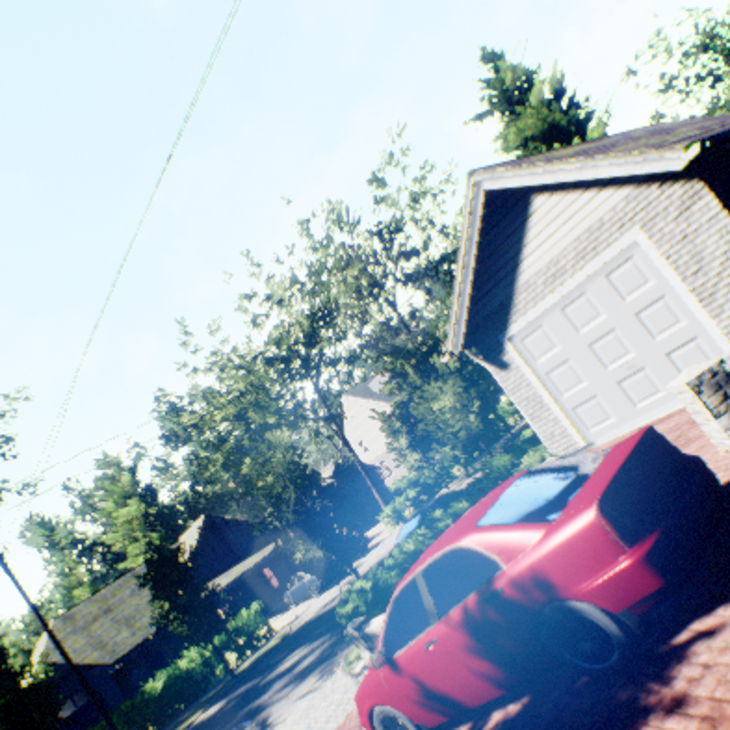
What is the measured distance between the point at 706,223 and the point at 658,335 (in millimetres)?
2014

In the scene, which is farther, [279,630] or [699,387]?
[279,630]

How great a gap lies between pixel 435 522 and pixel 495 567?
9.93 meters

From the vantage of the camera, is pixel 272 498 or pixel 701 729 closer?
pixel 701 729

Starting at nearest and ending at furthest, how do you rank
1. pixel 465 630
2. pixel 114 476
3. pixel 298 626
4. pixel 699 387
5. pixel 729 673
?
pixel 729 673, pixel 465 630, pixel 699 387, pixel 298 626, pixel 114 476

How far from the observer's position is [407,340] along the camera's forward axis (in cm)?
2224

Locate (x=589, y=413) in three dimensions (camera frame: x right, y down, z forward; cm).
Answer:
(469, 110, 1281)

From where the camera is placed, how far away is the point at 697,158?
34.4 ft

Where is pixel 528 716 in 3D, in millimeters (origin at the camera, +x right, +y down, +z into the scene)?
(1414, 3041, 4841)

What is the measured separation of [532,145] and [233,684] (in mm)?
24924

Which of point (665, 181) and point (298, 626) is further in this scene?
point (298, 626)

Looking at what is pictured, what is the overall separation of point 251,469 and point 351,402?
158 feet

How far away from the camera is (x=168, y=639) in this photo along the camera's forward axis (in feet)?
109

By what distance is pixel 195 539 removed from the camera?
37476 mm

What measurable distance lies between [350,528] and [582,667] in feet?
40.4

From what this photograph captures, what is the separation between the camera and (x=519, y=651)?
4914mm

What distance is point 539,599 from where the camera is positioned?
4.62 m

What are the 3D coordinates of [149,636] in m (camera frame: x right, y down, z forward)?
(-12.81, 16.09, 32.57)

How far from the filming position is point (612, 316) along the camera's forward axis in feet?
39.2

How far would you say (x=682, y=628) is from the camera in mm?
4290

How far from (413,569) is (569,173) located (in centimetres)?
805

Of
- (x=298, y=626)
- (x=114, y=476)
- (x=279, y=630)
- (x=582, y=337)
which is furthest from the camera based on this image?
(x=114, y=476)

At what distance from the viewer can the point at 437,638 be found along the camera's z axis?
545cm
